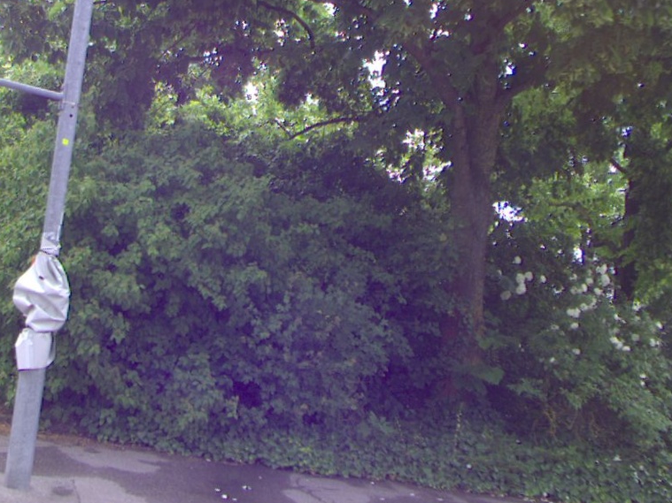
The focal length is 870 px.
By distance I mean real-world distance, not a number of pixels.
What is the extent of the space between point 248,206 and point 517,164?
6398mm

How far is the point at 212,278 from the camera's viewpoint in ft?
23.9

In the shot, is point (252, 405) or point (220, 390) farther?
point (252, 405)

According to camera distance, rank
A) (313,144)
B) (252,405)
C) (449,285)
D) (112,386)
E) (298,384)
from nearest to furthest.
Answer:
(112,386) < (298,384) < (252,405) < (449,285) < (313,144)

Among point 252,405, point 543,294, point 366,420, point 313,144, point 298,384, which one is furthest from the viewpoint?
point 313,144

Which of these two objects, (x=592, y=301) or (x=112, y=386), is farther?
(x=592, y=301)

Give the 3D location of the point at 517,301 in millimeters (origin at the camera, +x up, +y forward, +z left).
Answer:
(-633, 11984, -2298)

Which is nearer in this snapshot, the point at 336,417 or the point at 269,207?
the point at 336,417

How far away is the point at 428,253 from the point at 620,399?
86.1 inches

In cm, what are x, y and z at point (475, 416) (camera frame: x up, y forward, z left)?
(-166, 950, -140)

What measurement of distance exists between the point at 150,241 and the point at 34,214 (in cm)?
110

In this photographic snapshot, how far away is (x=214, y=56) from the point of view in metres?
10.9

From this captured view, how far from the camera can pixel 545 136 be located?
1270 cm

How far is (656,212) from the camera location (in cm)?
1173

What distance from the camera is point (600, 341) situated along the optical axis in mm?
8970

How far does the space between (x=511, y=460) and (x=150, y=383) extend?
131 inches

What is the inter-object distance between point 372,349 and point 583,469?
7.33 feet

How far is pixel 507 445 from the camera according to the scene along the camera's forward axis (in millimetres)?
8665

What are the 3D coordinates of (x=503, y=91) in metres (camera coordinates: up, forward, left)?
(1.66, 9.90, -1.76)

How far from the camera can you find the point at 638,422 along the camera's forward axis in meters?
8.71

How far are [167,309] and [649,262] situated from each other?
643 centimetres

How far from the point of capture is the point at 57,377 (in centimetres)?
710

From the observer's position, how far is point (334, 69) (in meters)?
11.1
